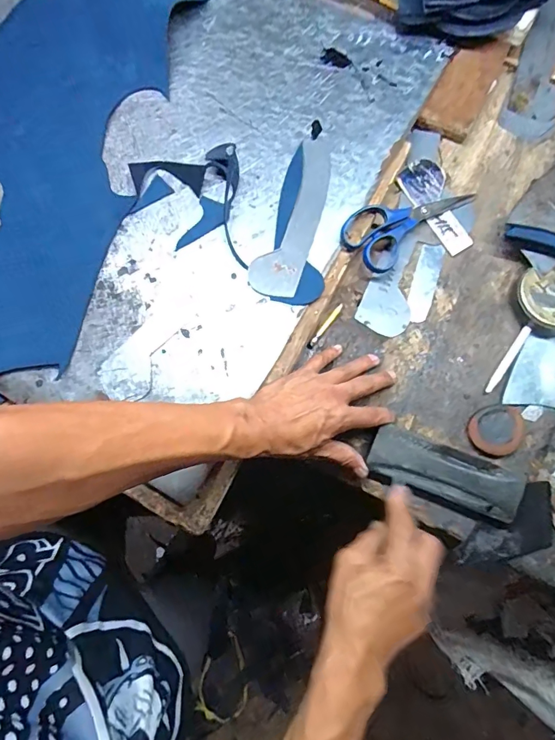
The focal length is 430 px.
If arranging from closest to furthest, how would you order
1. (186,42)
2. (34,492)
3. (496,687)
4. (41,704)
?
(34,492) < (41,704) < (186,42) < (496,687)

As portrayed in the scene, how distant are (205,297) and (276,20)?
39.7 cm

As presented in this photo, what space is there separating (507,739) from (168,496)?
130.0 cm

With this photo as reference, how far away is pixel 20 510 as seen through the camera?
0.246m

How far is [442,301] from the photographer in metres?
0.489

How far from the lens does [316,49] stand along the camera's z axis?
0.551 m

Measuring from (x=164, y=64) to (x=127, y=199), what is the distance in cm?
19.4

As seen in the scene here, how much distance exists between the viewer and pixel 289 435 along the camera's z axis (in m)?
0.388

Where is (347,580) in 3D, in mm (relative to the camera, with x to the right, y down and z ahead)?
(59, 177, 364)

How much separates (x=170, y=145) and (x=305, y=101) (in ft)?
0.569

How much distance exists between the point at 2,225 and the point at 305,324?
1.212ft

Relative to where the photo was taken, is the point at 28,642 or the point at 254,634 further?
the point at 254,634

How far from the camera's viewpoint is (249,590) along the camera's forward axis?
4.138 feet

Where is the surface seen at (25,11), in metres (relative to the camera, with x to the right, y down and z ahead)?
(-0.339, -0.481, 0.580)

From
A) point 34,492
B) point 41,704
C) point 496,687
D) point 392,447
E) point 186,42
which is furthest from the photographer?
point 496,687

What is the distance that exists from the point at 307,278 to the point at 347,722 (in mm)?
390

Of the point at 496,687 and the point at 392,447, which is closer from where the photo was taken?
the point at 392,447

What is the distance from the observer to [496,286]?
0.493 metres

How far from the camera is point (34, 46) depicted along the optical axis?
22.41 inches

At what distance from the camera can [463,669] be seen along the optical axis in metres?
0.640

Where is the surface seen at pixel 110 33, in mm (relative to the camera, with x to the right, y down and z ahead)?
(-218, -440, 565)

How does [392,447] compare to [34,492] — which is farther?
[392,447]

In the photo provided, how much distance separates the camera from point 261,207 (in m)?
0.501
